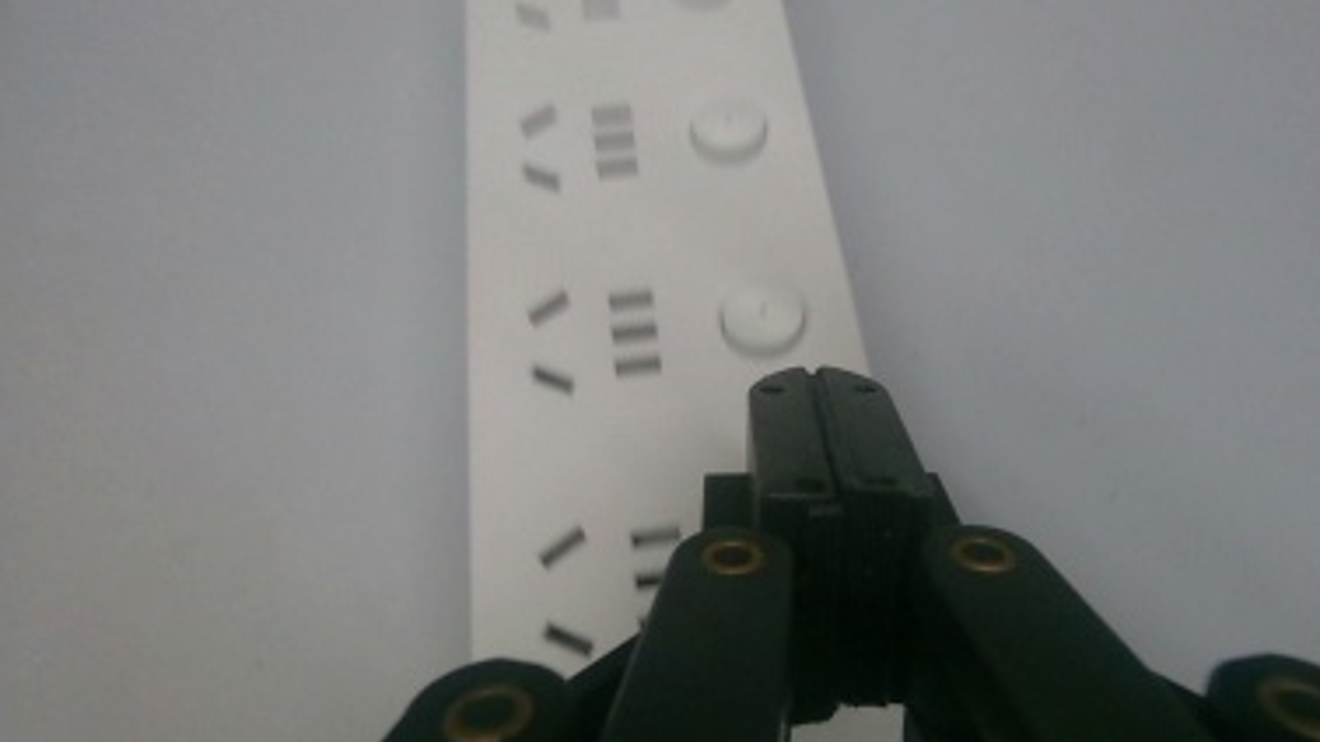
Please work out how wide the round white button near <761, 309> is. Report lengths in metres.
0.014 m
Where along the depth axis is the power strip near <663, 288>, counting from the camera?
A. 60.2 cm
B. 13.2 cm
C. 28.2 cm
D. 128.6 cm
B.
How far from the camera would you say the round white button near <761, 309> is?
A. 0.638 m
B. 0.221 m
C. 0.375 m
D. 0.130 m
D.
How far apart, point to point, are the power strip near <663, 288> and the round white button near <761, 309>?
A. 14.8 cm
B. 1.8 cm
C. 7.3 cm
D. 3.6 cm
B.
